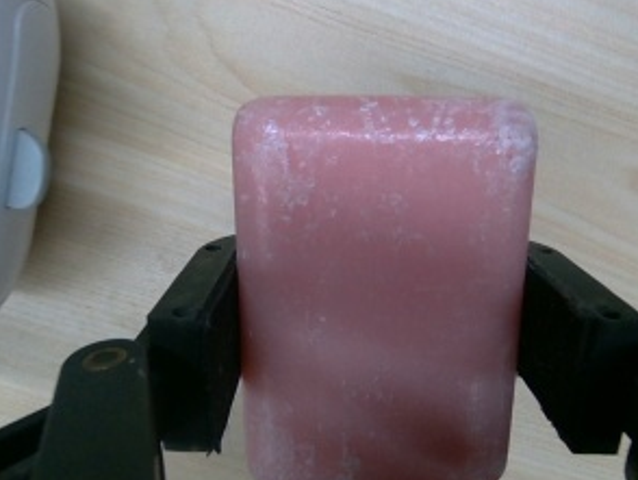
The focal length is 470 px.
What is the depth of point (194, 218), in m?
0.17
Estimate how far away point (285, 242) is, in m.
0.07
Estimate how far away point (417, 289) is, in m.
0.08
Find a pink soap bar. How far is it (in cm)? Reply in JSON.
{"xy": [383, 181], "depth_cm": 7.2}
